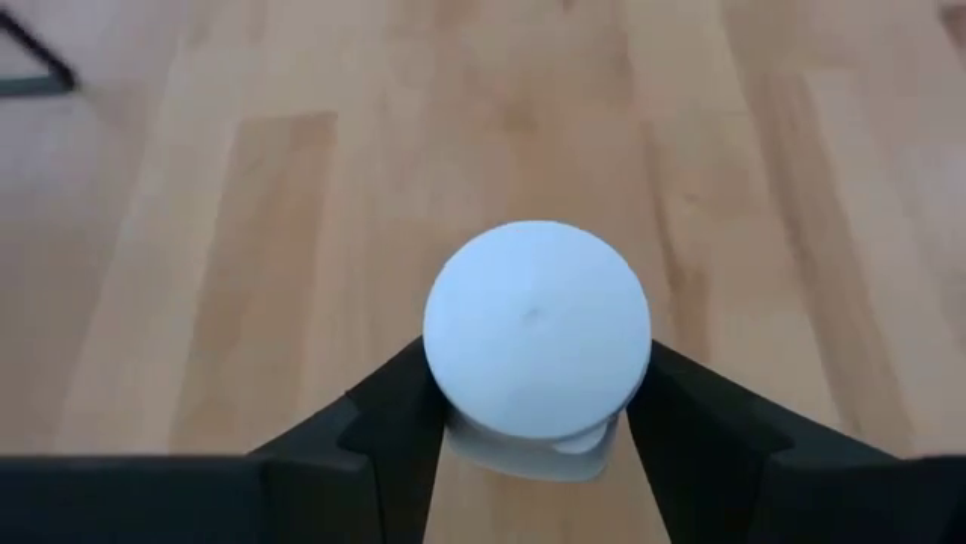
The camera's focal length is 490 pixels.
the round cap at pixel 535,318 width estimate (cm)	3.9
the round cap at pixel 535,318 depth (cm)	8.4
